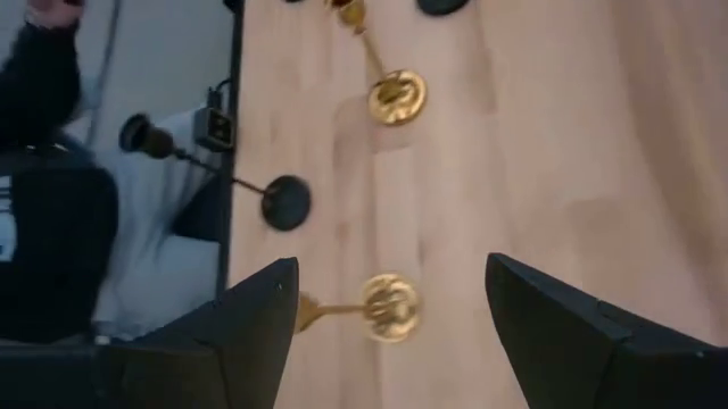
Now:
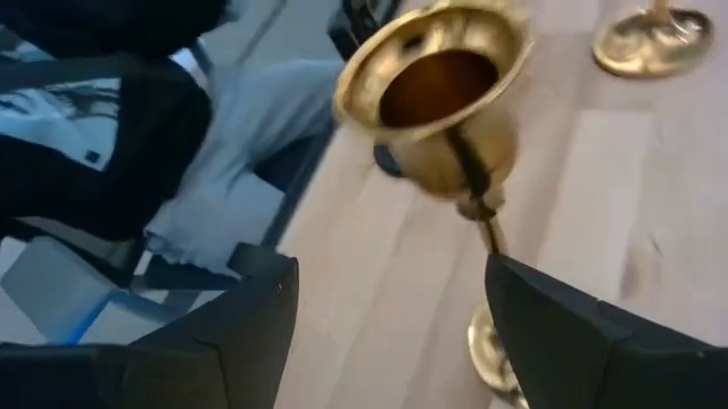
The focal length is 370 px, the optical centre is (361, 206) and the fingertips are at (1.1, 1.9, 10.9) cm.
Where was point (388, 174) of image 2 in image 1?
[279, 228]
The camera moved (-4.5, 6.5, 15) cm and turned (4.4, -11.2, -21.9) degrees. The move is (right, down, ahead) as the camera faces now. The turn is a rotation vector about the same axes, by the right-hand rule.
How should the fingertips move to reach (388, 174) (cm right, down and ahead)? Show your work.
Same point in image 1: (279, 228)
Lens distortion: small
Corrected for the turn = (279, 228) rotated by (-4.4, 11.2, 21.9) degrees = (343, 237)
Parallax in y = 237 - 174 = 63 px
Pixels from centre = 237 - 206 = 31 px
Depth = (focal length × move down - pixels from centre × move ahead) / parallax = (370 × 6.5 - 31 × 15) / 63 = (2405 - 465) / 63 = 1940 / 63 = 30.8 cm
Right of the camera = (x - centre x) × depth / focal length = (388 - 361) × 30.8 / 370 = 2.2 cm
Down from the camera = (y - centre y) × depth / focal length = (174 - 206) × 30.8 / 370 = -2.7 cm
Offset = (right, down, depth) - fingertips = (2.2, -2.7, 30.8) - (1.1, 1.9, 10.9) = (1.1, -4.6, 19.9) cm
Between the fingers? no
